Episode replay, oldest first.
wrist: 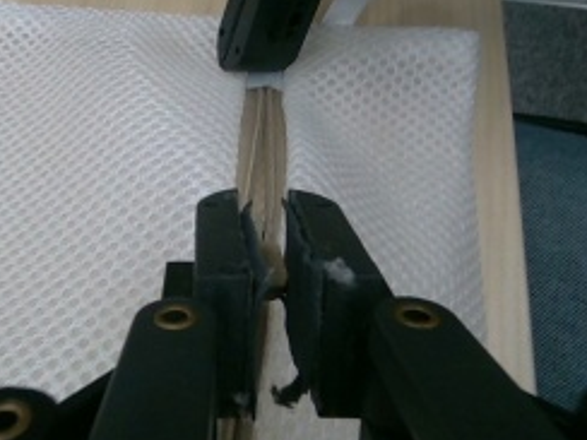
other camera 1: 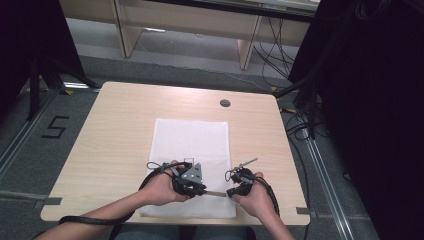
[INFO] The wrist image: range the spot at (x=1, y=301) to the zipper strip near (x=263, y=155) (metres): 0.091
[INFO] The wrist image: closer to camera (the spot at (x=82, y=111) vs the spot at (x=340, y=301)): spot at (x=340, y=301)
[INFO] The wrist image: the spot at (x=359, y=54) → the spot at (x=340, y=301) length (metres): 0.124
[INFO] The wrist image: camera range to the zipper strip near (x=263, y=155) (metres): 0.168
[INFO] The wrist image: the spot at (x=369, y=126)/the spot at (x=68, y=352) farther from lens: spot at (x=369, y=126)
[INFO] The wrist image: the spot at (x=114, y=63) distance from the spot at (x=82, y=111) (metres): 0.022
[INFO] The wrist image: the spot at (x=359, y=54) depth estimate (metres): 0.181
